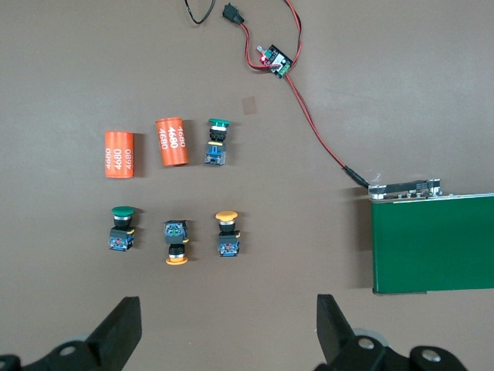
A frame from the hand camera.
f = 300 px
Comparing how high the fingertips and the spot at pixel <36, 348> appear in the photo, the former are higher.
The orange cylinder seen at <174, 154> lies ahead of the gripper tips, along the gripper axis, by 35.8 cm.
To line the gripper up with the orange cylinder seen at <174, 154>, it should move 12.0 cm left and 9.0 cm up.
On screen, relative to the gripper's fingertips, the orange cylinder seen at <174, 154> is higher.
